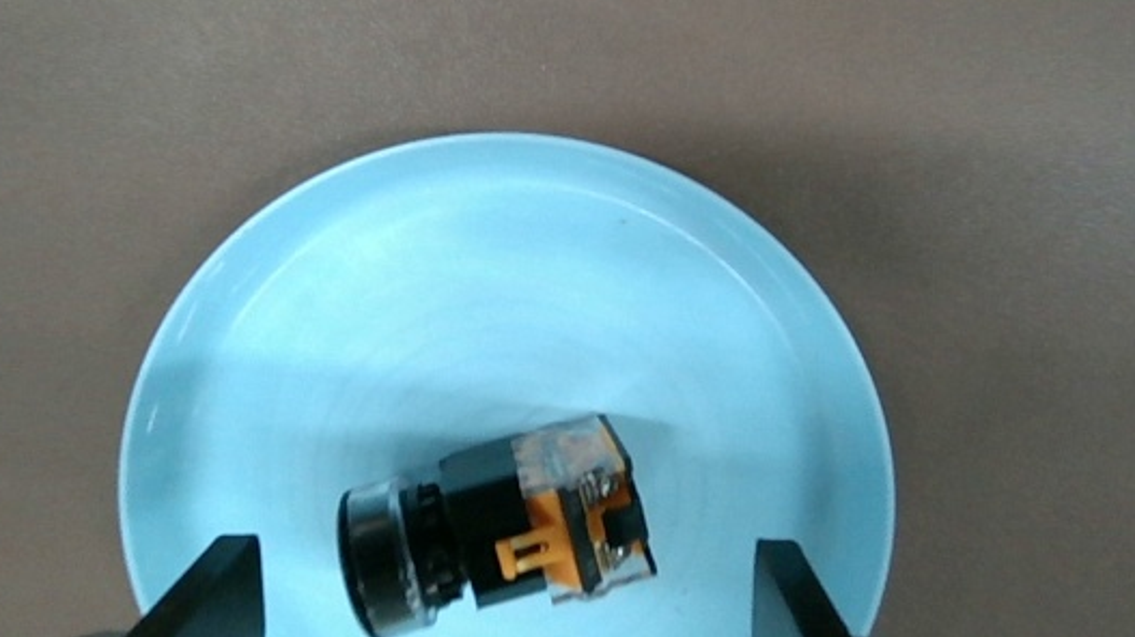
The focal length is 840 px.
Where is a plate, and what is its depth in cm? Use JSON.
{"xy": [446, 293], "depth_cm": 20.2}
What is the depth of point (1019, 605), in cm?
22.1
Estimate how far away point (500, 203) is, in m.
0.197
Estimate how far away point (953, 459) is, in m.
0.215
